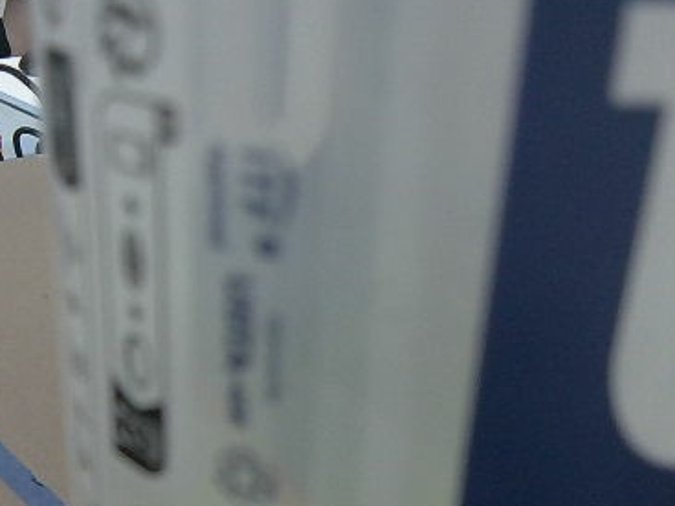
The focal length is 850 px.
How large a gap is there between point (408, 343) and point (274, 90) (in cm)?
2.6

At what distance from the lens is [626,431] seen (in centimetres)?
8.3

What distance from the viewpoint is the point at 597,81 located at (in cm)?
7.1

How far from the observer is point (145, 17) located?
7.8cm

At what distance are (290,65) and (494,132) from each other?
1.8 cm

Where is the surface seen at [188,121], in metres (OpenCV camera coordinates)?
(-0.014, -0.012, 0.078)

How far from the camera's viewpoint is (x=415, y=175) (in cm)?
7.3

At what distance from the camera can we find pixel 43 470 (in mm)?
305

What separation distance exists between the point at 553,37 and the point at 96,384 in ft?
0.202

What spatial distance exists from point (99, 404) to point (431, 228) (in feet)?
0.154

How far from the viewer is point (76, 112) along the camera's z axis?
8.7 centimetres

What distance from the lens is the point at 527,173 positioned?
0.239ft

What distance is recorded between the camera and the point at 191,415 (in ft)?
0.284

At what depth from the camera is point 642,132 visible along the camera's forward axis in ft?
0.241

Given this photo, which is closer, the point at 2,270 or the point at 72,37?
the point at 72,37

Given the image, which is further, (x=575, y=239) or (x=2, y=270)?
(x=2, y=270)

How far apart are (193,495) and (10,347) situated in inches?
12.47

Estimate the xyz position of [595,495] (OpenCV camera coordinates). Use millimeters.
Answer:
(25, 24, 84)

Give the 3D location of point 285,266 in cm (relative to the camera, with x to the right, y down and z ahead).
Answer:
(-0.5, 0.1, 7.8)

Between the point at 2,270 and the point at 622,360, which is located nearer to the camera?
the point at 622,360
